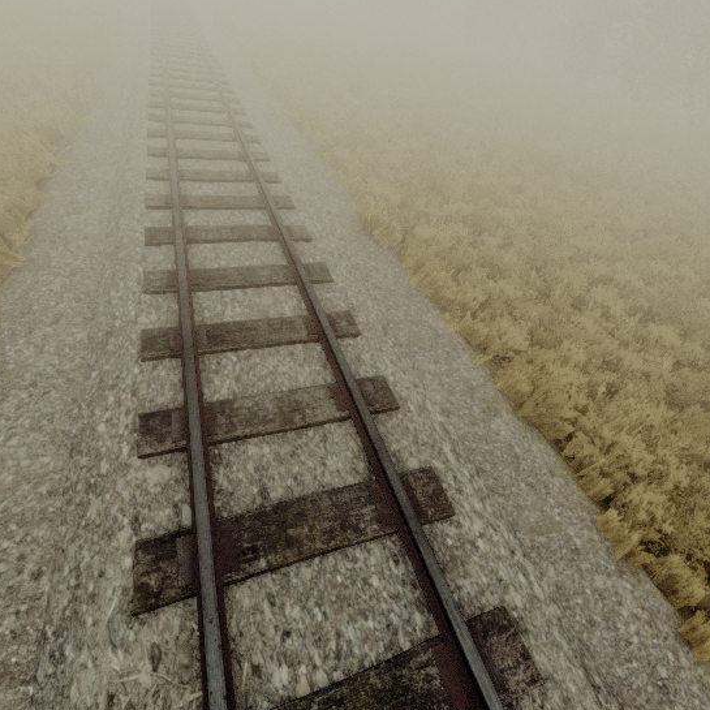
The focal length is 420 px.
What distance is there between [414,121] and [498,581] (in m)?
16.4

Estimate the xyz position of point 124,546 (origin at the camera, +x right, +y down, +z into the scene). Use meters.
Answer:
(-1.69, 1.40, 3.18)

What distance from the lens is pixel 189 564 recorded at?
3.08 m

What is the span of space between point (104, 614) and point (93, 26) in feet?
85.1

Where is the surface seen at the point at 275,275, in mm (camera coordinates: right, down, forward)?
(-1123, -1144, 5942)

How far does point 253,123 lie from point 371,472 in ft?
36.0

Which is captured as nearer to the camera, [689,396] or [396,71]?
[689,396]

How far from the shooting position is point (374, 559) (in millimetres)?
3344

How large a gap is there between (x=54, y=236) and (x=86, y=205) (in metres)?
1.09

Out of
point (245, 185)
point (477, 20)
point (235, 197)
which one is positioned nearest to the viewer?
point (235, 197)

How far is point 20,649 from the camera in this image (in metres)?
2.80

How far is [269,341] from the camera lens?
491cm

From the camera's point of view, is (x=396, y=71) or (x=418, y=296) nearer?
(x=418, y=296)

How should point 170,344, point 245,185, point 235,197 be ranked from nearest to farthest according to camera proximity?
1. point 170,344
2. point 235,197
3. point 245,185

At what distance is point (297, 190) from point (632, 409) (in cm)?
704

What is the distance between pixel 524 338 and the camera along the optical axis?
21.6 feet

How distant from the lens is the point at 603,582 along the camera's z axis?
3.61 metres

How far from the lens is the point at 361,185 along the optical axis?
9.65 m

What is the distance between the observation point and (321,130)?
1326 cm

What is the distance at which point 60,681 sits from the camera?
2.65 meters

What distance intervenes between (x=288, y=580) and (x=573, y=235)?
401 inches

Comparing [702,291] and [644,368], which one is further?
[702,291]
